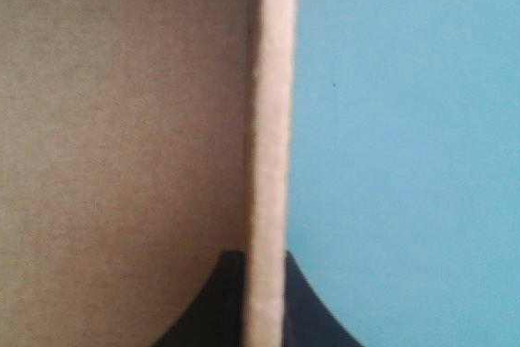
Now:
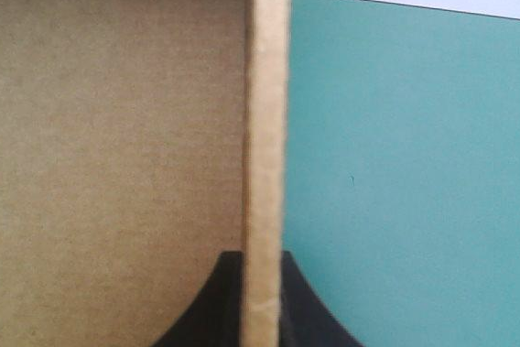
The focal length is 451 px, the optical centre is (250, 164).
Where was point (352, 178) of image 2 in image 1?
[325, 84]
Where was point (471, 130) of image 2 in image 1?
[514, 15]
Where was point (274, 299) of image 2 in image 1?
moved
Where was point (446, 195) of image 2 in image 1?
[465, 121]
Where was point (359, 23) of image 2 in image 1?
out of view
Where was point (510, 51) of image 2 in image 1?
out of view
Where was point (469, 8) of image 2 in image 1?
out of view
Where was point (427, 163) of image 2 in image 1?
[444, 66]
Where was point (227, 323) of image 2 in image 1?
on the gripper
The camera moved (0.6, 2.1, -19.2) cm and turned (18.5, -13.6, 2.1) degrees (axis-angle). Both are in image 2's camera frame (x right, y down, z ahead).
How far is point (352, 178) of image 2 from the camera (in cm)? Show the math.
In image 1: (325, 84)
Lens distortion: small
Corrected for the turn = (325, 84) rotated by (-18.5, 13.6, -2.1) degrees = (441, 226)
Parallax in x = 441 - 352 = 89 px
Pixels from centre = 441 - 250 = 191 px
Depth = (focal length * move right - pixels from centre * move ahead) / parallax = (451 * 0.6 - 191 * (-19.2)) / 89 = (270.6 - (-3667.2)) / 89 = 3937.8 / 89 = 44.2 cm
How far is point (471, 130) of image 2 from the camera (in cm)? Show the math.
In image 1: (514, 15)
Lens distortion: small
Corrected for the turn = (514, 15) rotated by (-18.5, 13.6, -2.1) degrees = (657, 141)
Parallax in x = 657 - 471 = 186 px
Pixels from centre = 657 - 250 = 407 px
Depth = (focal length * move right - pixels from centre * move ahead) / parallax = (451 * 0.6 - 407 * (-19.2)) / 186 = (270.6 - (-7814.4)) / 186 = 8085 / 186 = 43.5 cm
